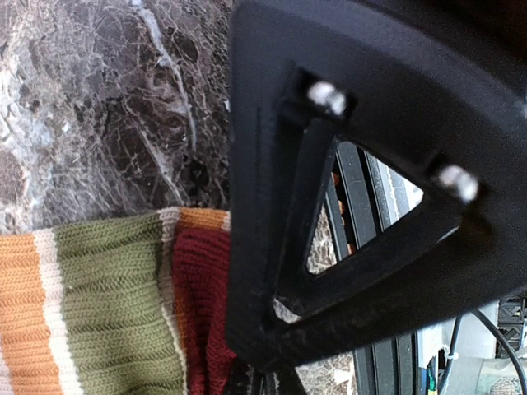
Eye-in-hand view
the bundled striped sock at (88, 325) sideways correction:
Left 4.9 centimeters.
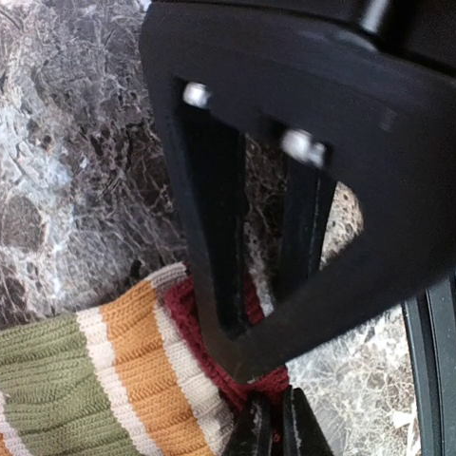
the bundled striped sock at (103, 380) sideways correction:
Left 4.7 centimeters.
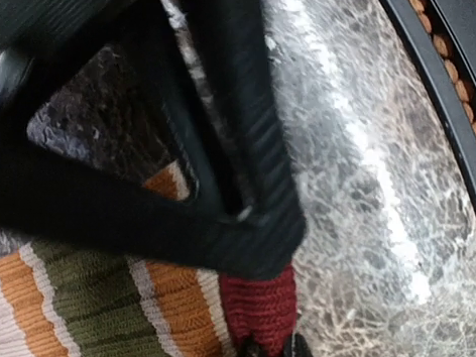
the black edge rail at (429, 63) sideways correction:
Right 5.2 centimeters.
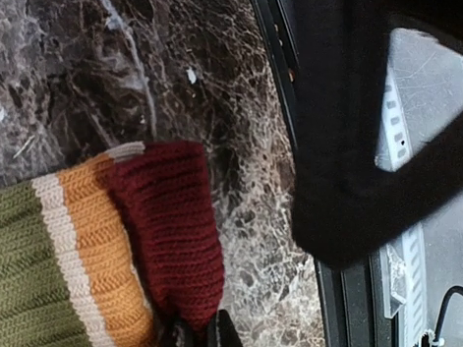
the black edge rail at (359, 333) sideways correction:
Right 9.0 centimeters.
